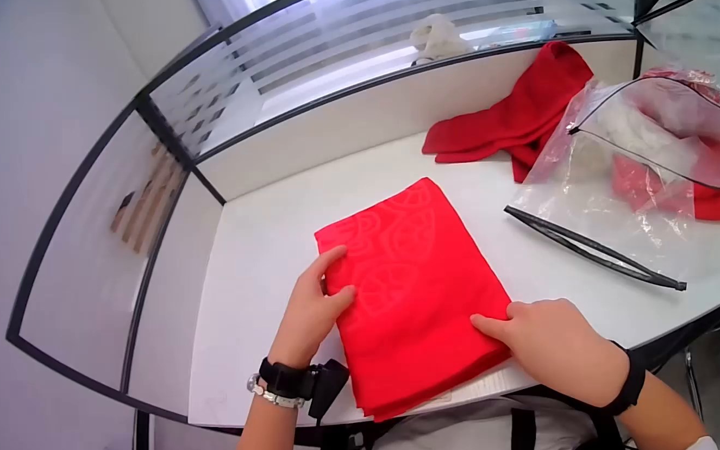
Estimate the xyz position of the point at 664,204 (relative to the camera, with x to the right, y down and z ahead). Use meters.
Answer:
(0.400, -0.035, 0.308)

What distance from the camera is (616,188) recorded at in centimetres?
36.6

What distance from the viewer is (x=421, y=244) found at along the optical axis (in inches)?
17.17

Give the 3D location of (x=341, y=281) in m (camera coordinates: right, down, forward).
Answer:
(-0.025, 0.072, 0.424)

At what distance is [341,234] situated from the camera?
487 millimetres

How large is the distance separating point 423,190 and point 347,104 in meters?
0.404

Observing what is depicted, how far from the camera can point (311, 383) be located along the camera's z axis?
336 millimetres

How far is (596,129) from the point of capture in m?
0.376

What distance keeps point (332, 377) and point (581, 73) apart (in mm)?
612

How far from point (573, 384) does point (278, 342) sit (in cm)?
28.9

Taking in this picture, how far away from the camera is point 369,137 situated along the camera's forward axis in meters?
0.807

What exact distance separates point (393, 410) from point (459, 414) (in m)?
0.115

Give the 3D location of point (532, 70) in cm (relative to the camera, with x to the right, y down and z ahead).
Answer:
(29.2, -28.4, 49.2)

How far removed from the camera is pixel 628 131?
368 millimetres

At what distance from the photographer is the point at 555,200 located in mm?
406

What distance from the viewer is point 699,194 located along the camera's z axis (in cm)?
27.6
